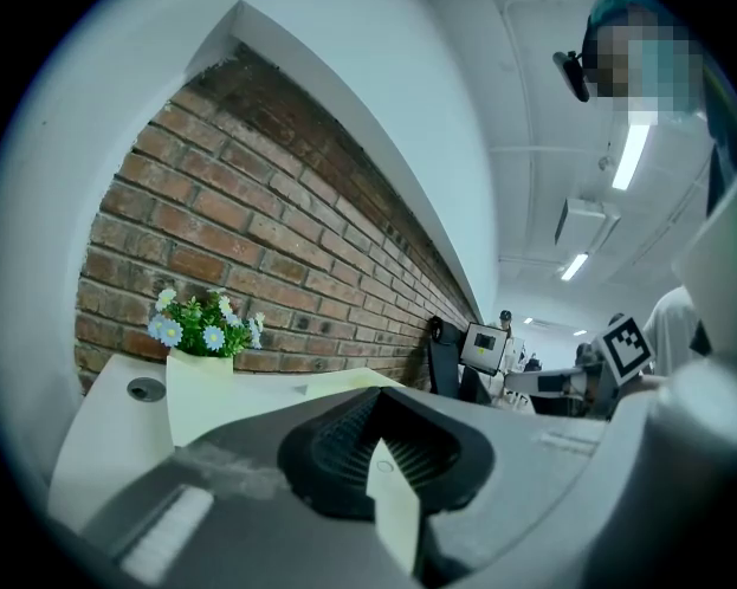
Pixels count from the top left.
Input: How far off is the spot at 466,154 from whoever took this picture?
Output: I'd say 84.6 cm.
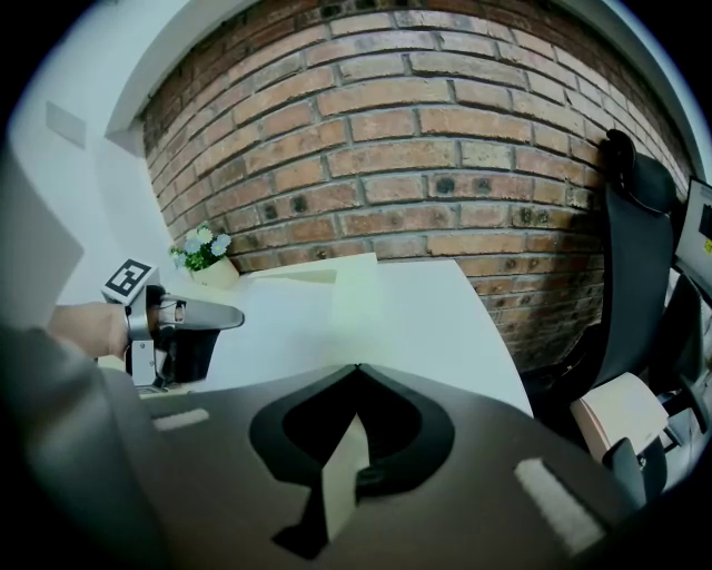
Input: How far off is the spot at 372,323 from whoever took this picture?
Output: I'd say 14.8 cm.
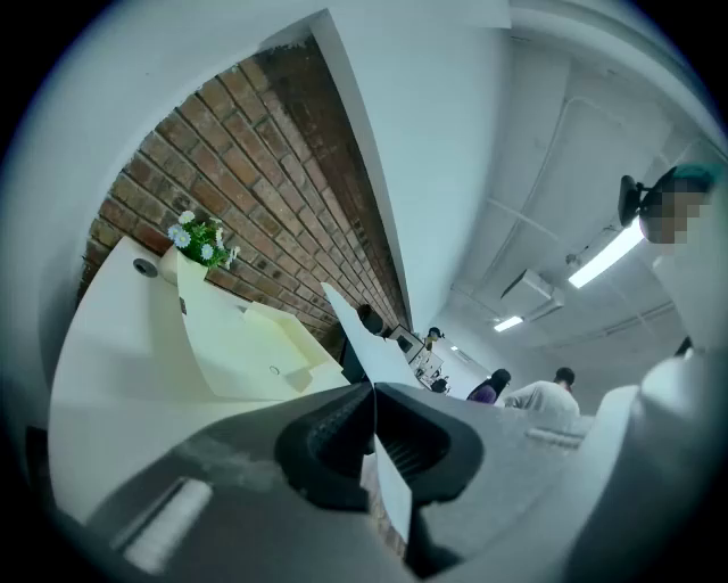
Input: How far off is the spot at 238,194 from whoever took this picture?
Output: I'd say 37.0 cm.
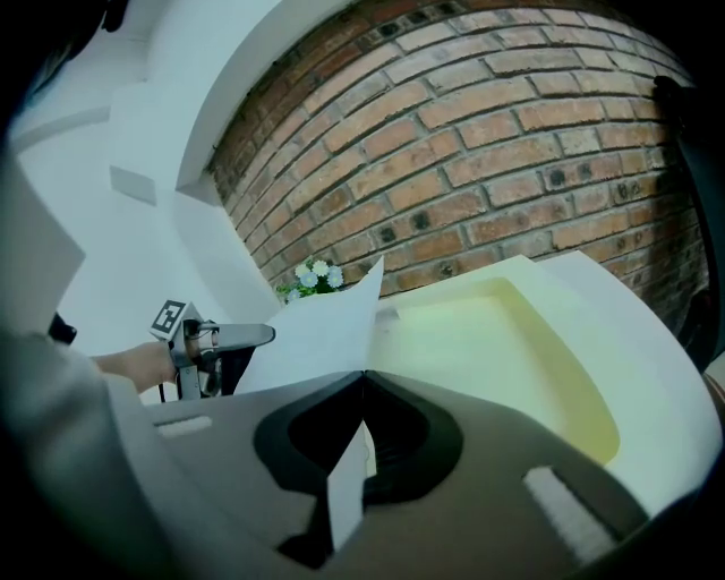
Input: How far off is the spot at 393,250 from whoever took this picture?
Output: I'd say 37.6 cm.
